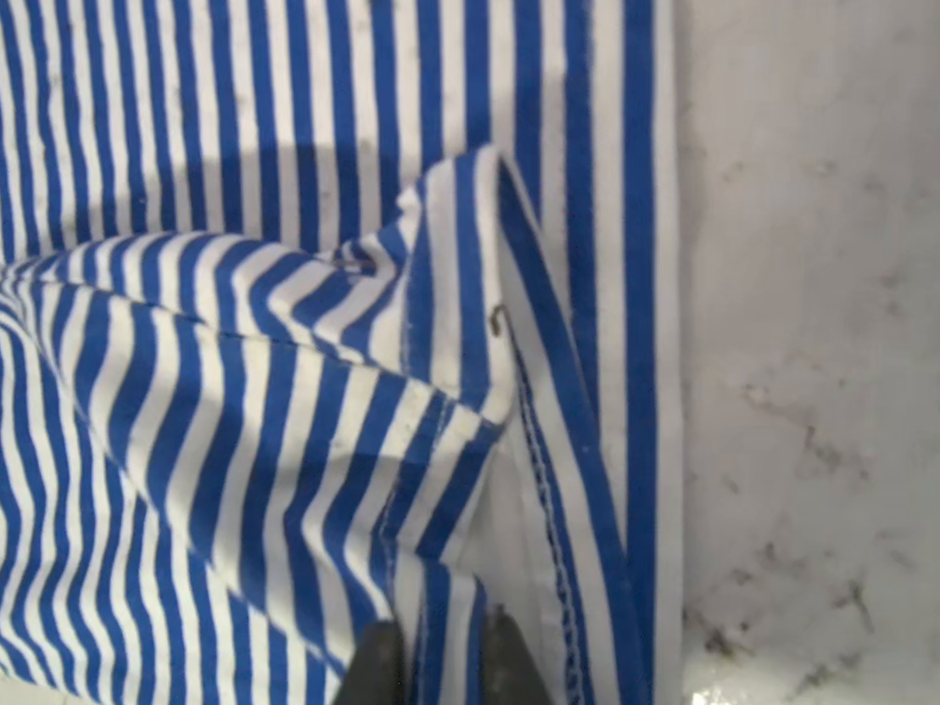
Tell me the distance between the camera and the striped cloth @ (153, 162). In cm, please. Answer: 13.2 centimeters.
In the camera on the hand, the striped cloth is how much up or down from the gripper center line, in cm? Answer: 6.1 centimeters up.
The striped cloth: left or right of the hand? Answer: Left.
